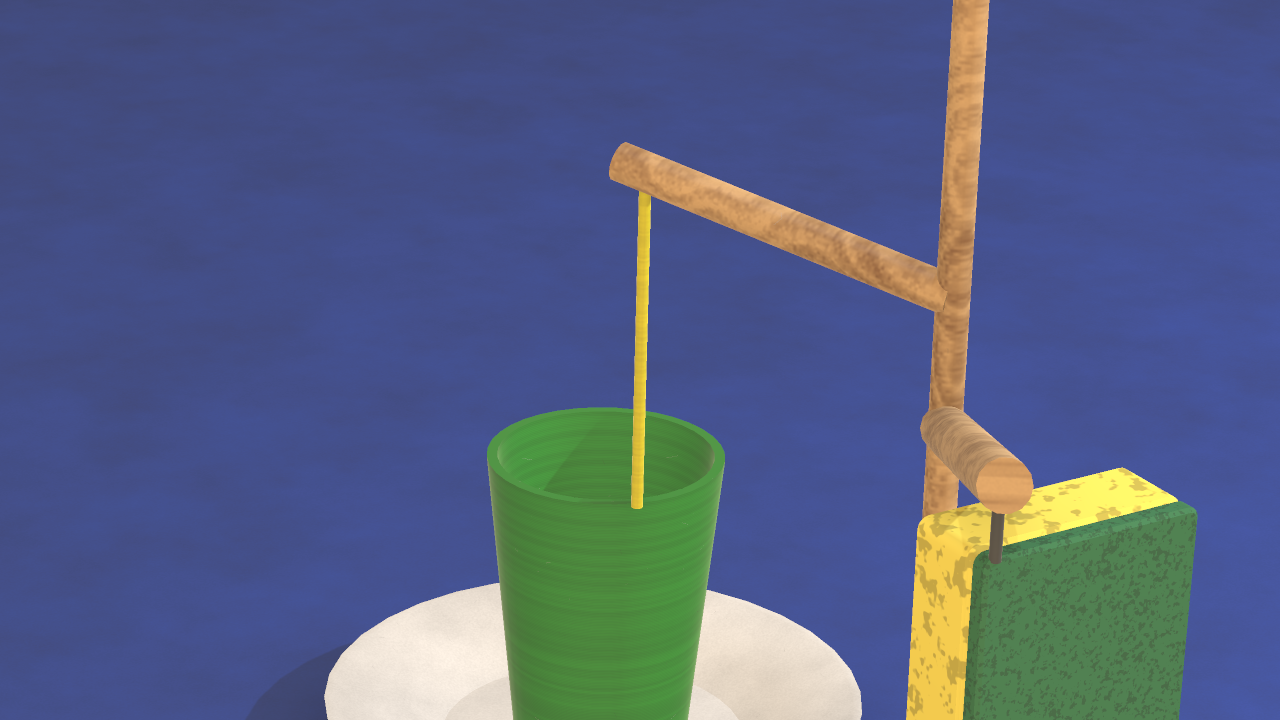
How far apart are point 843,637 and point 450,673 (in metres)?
0.154

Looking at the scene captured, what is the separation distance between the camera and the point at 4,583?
1.366 m

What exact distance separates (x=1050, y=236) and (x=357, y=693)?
604 millimetres

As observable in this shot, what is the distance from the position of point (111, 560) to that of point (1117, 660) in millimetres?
626

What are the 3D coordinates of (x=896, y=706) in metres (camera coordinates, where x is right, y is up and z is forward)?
(0.093, -0.126, 1.290)

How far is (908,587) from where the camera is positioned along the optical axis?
138.1cm

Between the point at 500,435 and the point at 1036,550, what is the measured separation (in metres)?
0.247

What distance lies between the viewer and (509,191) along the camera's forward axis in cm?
178.8

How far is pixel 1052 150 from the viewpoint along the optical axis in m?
1.866

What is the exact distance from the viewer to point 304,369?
1.568 m

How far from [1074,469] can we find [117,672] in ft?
1.387

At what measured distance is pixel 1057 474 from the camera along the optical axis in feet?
4.867

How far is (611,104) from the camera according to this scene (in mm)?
1919

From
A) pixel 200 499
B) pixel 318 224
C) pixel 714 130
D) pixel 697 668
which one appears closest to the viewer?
pixel 697 668

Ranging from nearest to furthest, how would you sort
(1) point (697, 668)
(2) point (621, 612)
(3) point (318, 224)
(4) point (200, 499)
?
(2) point (621, 612), (1) point (697, 668), (4) point (200, 499), (3) point (318, 224)

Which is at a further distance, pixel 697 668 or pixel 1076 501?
pixel 697 668

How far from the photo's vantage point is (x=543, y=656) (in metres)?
1.017

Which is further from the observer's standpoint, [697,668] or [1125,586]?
[697,668]

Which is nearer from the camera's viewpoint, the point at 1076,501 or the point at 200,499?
the point at 1076,501

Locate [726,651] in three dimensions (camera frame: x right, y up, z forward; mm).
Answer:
(32, -107, 1302)

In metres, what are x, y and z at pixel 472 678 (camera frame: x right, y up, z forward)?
(-0.061, -0.115, 1.290)

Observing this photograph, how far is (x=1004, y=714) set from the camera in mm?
834

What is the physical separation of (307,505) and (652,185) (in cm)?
52.2
